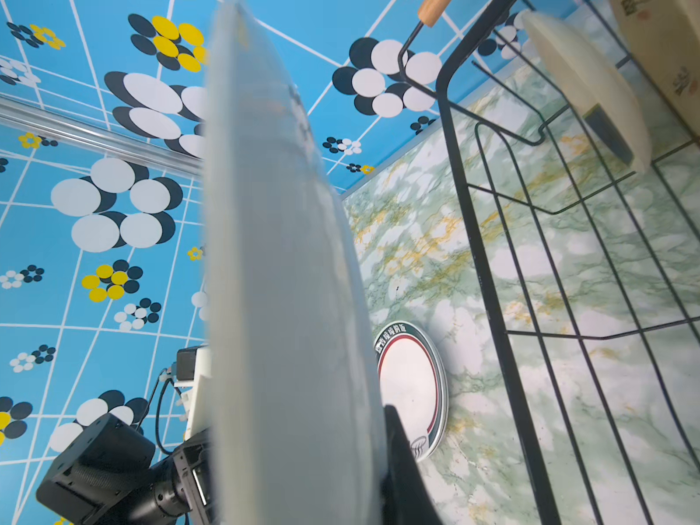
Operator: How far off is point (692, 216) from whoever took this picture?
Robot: 22 cm.
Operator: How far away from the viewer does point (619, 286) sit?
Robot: 25 cm.
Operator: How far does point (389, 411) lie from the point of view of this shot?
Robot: 9 cm.
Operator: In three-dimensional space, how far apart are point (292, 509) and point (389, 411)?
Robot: 4 cm.
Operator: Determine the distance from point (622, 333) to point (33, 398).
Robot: 88 cm.
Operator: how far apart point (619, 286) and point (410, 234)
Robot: 29 cm.
